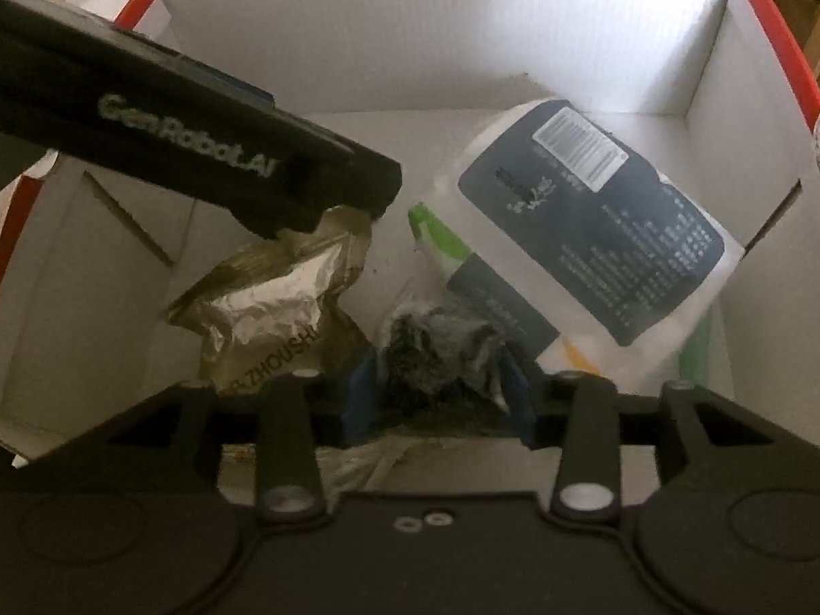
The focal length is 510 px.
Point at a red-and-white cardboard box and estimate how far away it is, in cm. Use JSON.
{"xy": [396, 36], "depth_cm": 23.2}
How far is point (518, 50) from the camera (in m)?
0.234
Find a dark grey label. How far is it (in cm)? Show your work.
Location: (614, 235)
Opposite edges: (543, 268), (646, 161)
Apparent span = sqrt((646 - 543)^2 + (268 - 161)^2) = 149 px
Real span ≈ 5.4 cm
Distance = focal length * real span / apparent span = 510 * 5.4 / 149 = 18.5 cm
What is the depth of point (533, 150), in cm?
18.3
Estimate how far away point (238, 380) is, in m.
0.164
